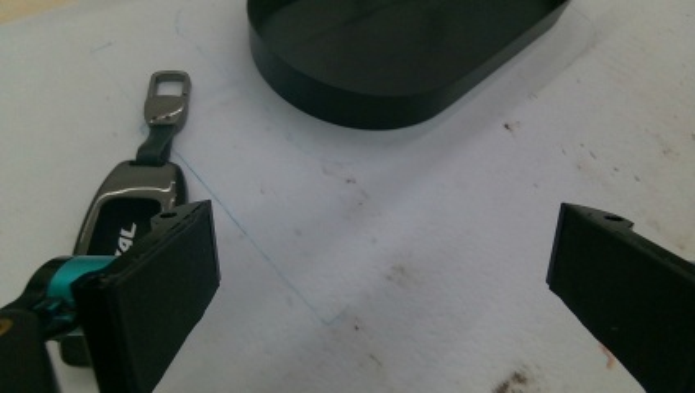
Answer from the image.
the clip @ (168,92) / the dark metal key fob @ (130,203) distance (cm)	8.2
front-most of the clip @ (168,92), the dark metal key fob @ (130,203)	dark metal key fob
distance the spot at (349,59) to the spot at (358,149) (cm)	7.2
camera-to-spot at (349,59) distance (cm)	23.9
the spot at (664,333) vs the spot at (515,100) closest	spot at (664,333)
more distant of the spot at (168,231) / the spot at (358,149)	spot at (358,149)
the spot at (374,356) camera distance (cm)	15.8
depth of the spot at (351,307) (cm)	16.7
